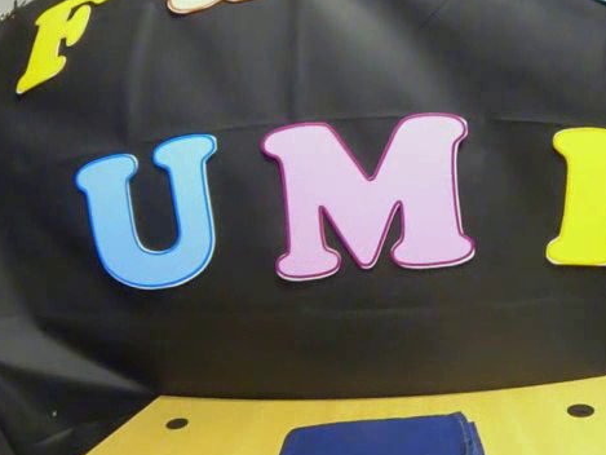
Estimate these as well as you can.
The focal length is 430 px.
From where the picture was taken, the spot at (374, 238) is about 74.0 cm away.
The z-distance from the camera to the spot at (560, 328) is 70.5 cm.
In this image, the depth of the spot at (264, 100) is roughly 74.5 cm.
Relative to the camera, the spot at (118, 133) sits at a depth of 79.6 cm.
